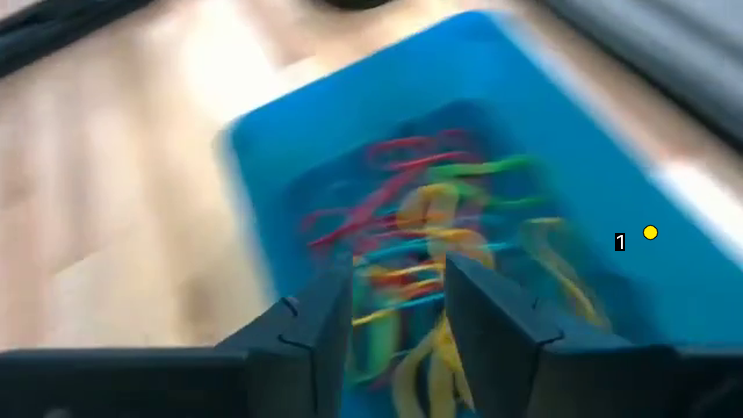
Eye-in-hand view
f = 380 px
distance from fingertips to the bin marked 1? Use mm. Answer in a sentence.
From the fingertips, the distance to the bin marked 1 comes to 154 mm.
